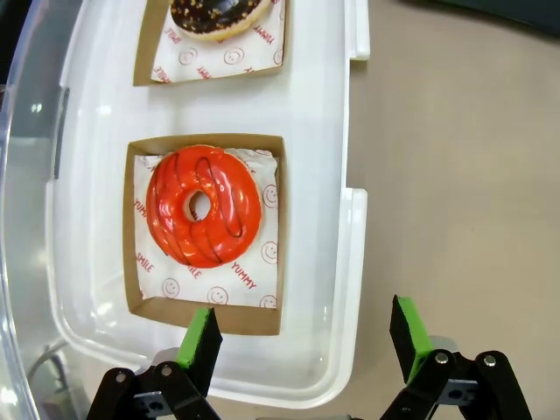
The distance between the lens and the red donut located at x=203, y=207 is 24.0 cm.
Judging by eye, the surface at x=459, y=337 is 23.8 cm from the camera.
The surface at x=512, y=11 lies at roughly 20.1 cm from the camera.
Measured point to point, the red donut located at x=203, y=207 and the surface at x=512, y=11 are 35.5 cm apart.
Relative to the camera, the surface at x=220, y=268 sits at a depth of 25.7 cm.
The picture puts the surface at x=66, y=45 at a depth of 24.6 cm.
Looking through the camera, the surface at x=248, y=97 is about 24.4 cm away.
